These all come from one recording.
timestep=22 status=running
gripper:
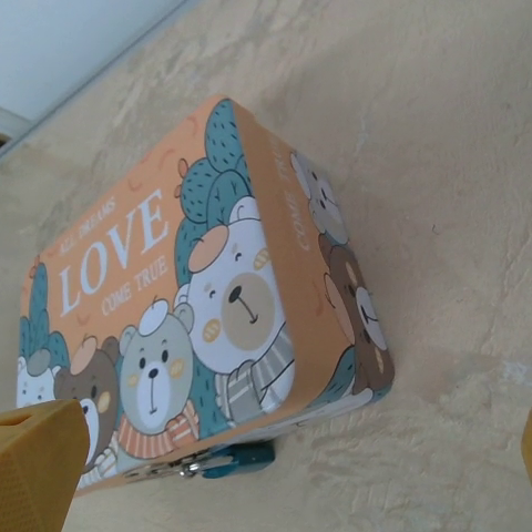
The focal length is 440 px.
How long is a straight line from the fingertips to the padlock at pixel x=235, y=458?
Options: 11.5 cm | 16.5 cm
11.5 cm
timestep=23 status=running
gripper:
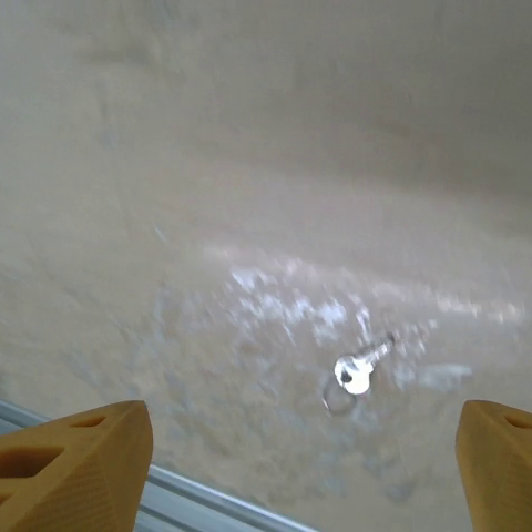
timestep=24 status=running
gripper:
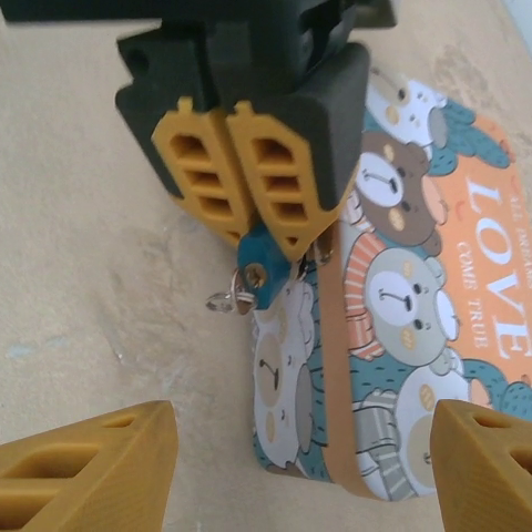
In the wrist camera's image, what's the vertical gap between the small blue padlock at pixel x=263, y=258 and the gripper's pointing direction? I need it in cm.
1.3 cm up.
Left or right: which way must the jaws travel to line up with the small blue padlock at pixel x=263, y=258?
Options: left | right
left
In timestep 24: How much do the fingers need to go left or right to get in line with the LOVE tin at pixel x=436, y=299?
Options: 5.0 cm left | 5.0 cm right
5.0 cm right
